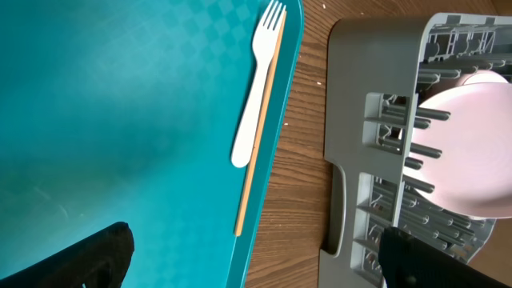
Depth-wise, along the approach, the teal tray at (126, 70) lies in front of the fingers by 13 centimetres.
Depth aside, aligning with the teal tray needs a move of 10 centimetres to the left and 4 centimetres up.
